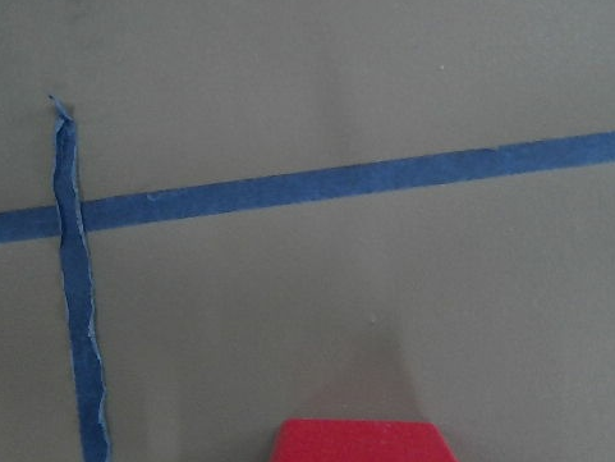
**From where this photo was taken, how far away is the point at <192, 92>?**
19.6 centimeters

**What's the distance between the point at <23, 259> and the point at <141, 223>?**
3.9 centimeters

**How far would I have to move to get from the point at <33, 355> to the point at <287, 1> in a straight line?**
14.1 centimeters

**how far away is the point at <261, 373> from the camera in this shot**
19.4 centimeters

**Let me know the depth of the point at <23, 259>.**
19.7 centimeters

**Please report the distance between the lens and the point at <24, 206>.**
19.7 centimeters

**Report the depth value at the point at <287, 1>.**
19.6 centimeters

